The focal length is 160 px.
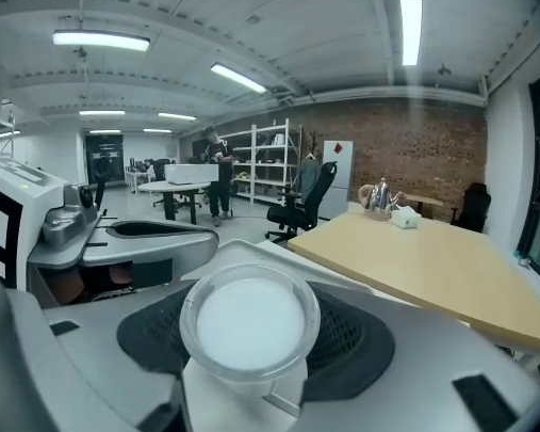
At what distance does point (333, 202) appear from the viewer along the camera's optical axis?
287.1 centimetres

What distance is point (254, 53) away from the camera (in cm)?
180.1

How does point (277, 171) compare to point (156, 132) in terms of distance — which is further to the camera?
point (156, 132)

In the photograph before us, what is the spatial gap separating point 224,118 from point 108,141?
16.540 ft

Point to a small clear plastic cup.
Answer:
(249, 326)

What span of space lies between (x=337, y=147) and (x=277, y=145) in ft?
4.213

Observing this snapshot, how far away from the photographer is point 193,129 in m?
5.086

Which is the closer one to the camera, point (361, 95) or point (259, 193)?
point (361, 95)

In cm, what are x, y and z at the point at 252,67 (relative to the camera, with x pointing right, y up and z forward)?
(-24.6, 265.1, 222.5)

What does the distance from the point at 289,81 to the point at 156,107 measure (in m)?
4.048

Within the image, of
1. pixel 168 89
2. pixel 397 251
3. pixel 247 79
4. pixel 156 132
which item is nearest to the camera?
pixel 397 251

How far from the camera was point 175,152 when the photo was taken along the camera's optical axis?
561.4 centimetres

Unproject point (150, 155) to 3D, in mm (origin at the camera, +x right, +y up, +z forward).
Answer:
(-4694, 2373, 5114)

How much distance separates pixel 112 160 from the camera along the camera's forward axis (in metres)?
4.650

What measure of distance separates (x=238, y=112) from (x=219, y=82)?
5.435ft

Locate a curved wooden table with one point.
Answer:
(425,260)

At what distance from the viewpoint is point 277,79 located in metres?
2.381

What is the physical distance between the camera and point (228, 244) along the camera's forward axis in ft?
1.433

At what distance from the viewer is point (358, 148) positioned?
2.855m
